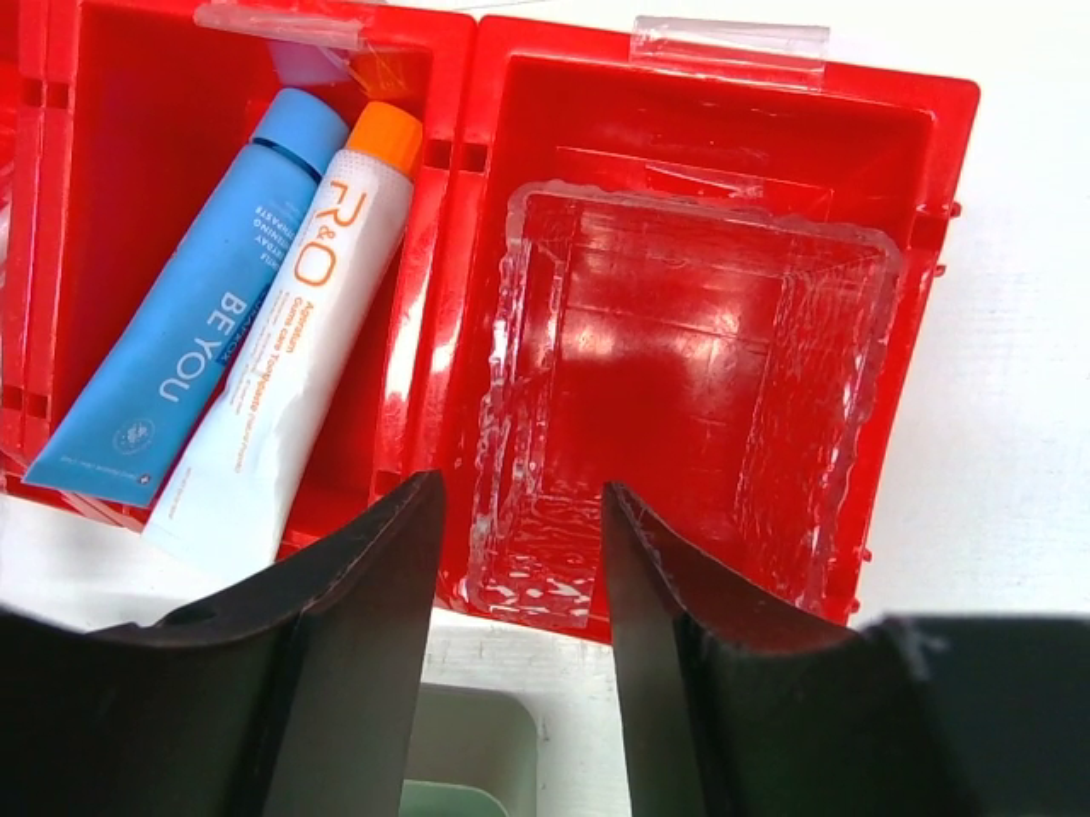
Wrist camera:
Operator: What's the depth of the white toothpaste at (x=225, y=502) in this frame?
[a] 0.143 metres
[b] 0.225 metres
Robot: [b]
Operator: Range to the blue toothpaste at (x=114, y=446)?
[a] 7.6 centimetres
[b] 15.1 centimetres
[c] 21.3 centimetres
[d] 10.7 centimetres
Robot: [c]
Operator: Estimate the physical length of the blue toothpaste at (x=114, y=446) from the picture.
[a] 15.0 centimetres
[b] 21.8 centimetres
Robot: [a]
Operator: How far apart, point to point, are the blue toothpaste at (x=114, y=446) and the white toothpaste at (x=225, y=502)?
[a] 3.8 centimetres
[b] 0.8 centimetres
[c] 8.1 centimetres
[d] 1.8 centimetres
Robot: [a]
